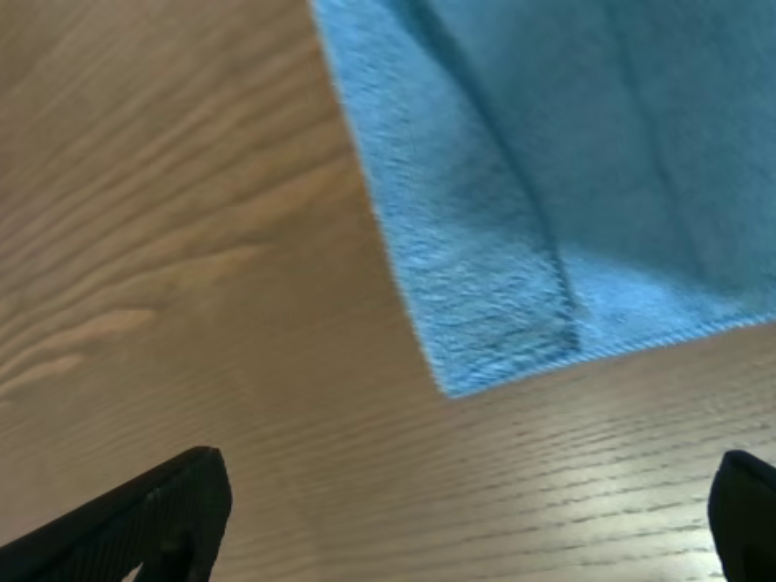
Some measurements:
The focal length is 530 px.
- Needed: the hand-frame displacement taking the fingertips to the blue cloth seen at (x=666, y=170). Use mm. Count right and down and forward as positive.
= 61, -36, 87
